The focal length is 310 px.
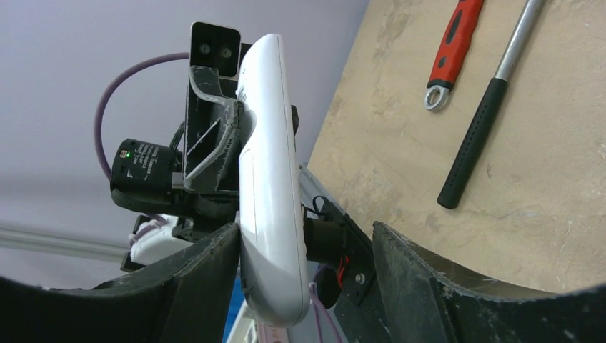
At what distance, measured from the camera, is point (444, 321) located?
6.9 centimetres

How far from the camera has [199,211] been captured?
0.319 meters

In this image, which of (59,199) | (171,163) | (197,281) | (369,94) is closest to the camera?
(197,281)

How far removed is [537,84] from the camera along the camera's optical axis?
0.258 meters

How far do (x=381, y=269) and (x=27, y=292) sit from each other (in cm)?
11.0

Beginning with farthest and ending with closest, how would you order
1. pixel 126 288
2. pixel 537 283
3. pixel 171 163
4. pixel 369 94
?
pixel 369 94
pixel 171 163
pixel 537 283
pixel 126 288

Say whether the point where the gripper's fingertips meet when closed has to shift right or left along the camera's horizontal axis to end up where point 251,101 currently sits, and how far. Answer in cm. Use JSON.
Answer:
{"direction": "left", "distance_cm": 2.6}

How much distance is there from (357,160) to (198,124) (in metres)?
0.325

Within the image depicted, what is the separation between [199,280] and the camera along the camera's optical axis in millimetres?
93

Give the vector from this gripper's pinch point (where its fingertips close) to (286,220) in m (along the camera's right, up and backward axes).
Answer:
(-0.007, 0.009, 0.026)

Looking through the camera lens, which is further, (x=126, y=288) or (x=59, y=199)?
(x=59, y=199)

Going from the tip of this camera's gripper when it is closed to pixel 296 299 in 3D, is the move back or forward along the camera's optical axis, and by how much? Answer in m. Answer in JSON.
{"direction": "back", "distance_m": 0.035}

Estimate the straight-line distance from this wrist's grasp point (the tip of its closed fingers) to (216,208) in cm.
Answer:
18.4

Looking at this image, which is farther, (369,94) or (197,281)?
(369,94)

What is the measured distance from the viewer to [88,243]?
0.653 metres

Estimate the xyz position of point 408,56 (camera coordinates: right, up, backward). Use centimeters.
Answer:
(14.4, 17.3, -44.6)

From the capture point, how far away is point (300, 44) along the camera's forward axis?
0.641m

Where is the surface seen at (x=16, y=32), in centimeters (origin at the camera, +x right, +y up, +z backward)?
(-49.2, 24.1, -51.8)

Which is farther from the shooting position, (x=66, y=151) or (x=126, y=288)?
(x=66, y=151)

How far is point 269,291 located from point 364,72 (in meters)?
0.516

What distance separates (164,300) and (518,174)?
277 millimetres

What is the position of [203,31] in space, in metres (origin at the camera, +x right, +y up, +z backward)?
(-0.088, 0.120, -0.258)

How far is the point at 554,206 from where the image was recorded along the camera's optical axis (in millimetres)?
223

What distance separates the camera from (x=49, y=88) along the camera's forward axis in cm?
55.4

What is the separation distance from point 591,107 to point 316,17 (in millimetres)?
531

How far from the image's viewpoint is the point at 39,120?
1.856 feet

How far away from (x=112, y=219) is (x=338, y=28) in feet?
2.058
